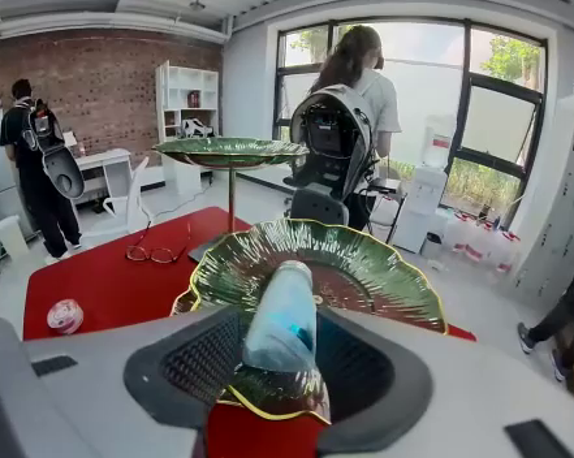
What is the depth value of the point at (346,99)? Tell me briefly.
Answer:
That's 0.58 m.
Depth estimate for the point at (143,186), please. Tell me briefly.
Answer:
Its depth is about 2.77 m.
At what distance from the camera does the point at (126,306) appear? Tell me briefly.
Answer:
I'd say 0.29 m.
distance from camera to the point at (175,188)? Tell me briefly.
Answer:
Depth: 2.77 m.
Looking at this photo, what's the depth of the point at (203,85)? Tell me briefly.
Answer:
The depth is 2.61 m.
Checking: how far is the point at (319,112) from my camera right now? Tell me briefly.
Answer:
Depth: 0.69 m.
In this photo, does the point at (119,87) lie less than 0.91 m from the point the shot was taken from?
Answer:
no
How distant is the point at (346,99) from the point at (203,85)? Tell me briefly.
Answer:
The distance is about 3.21 m.
